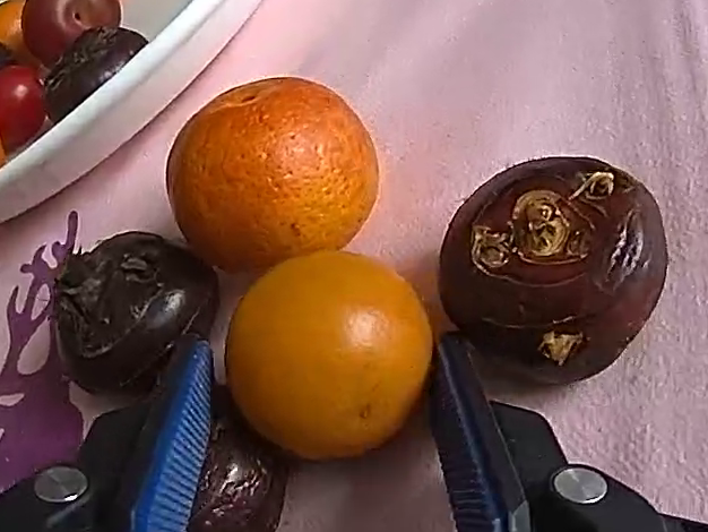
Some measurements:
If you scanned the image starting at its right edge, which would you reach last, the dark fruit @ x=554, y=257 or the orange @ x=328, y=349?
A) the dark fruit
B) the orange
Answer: B)
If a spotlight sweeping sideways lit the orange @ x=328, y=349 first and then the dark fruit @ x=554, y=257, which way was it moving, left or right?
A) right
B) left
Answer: A)
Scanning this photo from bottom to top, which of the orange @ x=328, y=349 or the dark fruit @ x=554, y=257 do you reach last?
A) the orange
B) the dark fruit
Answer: B)
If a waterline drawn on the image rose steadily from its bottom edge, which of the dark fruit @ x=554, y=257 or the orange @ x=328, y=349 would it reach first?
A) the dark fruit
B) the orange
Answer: B)
